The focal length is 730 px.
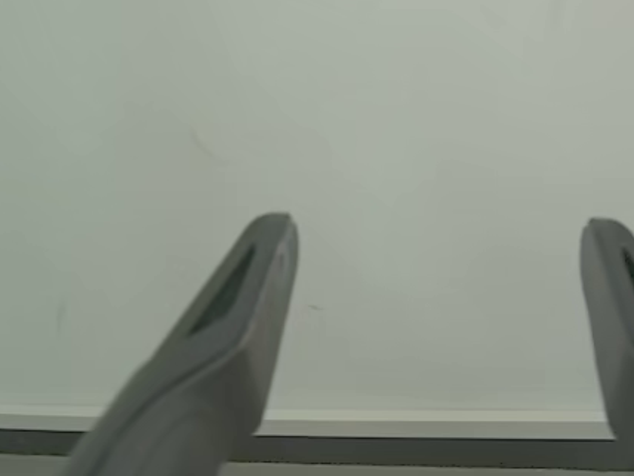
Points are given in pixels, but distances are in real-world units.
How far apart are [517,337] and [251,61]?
351 mm

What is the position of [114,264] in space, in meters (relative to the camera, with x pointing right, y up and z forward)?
(-0.199, -0.025, 0.765)

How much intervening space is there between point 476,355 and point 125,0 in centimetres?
44.9

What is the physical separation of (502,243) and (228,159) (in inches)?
10.17

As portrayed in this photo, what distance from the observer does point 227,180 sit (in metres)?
0.678

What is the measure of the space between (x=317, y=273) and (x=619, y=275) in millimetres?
612

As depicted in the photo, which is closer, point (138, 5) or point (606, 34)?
point (606, 34)

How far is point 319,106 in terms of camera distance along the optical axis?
2.022 ft

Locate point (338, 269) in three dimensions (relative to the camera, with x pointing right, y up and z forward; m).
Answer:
(0.020, -0.029, 0.691)

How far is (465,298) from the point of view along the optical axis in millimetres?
667

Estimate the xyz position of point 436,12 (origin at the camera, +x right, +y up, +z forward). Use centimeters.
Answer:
(9.1, 17.7, 54.8)

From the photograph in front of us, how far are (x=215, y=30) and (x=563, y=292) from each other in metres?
0.381

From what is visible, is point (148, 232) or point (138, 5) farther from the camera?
point (148, 232)

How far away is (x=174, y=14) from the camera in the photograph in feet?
2.021

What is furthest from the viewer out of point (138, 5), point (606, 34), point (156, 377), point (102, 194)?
point (102, 194)

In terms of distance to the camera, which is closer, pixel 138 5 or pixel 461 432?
pixel 138 5

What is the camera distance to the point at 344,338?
0.730m

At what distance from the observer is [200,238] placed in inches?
28.30

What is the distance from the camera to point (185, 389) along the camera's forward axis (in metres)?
0.082

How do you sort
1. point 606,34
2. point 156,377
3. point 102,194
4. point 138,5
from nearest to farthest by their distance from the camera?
point 156,377 < point 606,34 < point 138,5 < point 102,194

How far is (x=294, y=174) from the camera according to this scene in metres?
0.655

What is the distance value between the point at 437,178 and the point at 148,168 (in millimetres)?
269

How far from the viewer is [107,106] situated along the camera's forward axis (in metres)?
0.677
